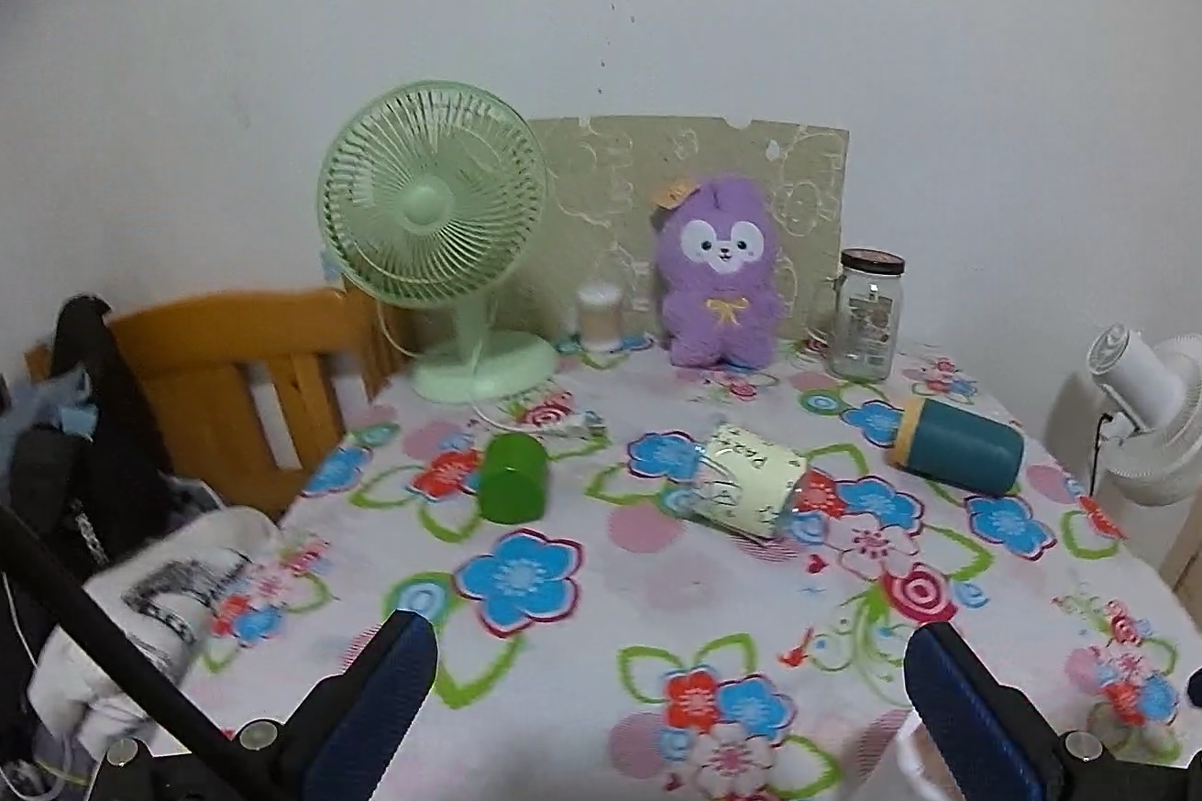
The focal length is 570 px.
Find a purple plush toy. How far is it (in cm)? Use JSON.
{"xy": [719, 239], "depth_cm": 59.1}
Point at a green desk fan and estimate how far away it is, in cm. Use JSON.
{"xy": [434, 177], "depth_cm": 40.8}
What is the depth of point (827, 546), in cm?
37.7
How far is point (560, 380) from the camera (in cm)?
61.0
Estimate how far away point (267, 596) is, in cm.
31.5
